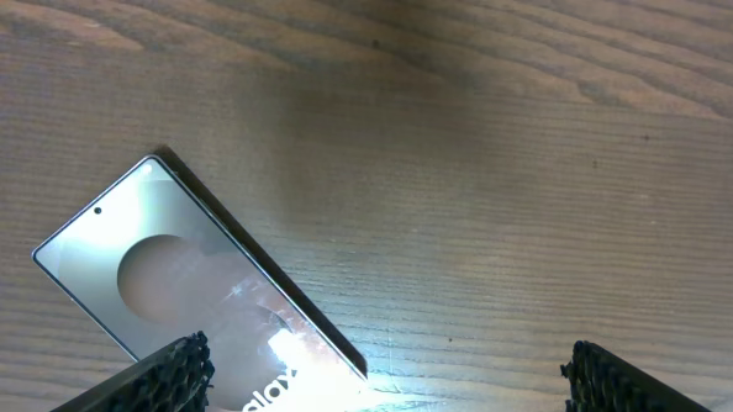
| the phone lateral offset from jaws | left: 12.1 centimetres |
| end effector to the phone axial | 9.9 centimetres |
